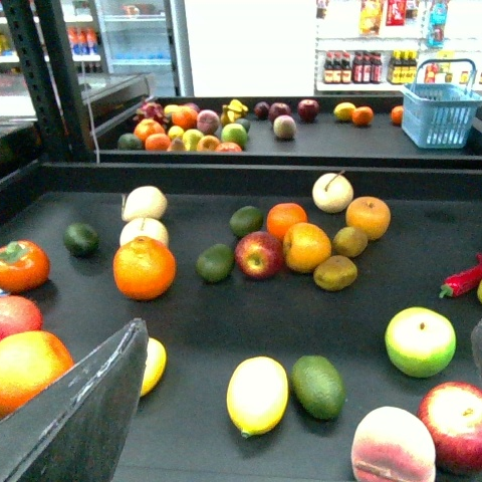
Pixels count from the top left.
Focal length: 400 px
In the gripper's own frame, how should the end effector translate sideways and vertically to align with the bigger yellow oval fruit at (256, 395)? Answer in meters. left 0.028 and down 0.292
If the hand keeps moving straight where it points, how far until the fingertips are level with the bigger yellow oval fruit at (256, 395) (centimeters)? 22.2
